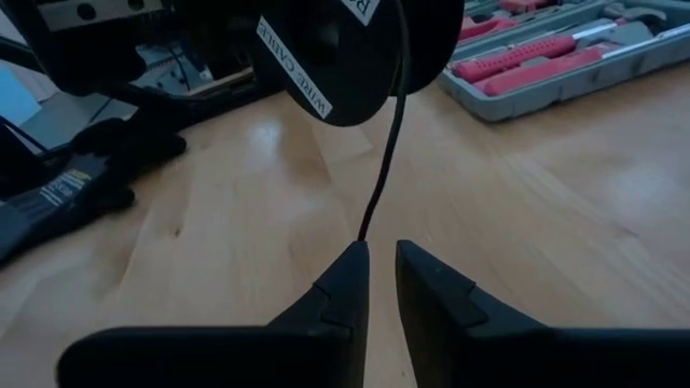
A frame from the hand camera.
What horizontal-and-vertical displacement aligns the gripper with the tool case at [645, 58], in cm? Tell me briefly.
Correction is 21.3 centimetres to the right and 6.0 centimetres up.
From where this photo was taken, how far away is the tool case at [645, 58], in cm? Tell me briefly.
Around 26.2 centimetres.
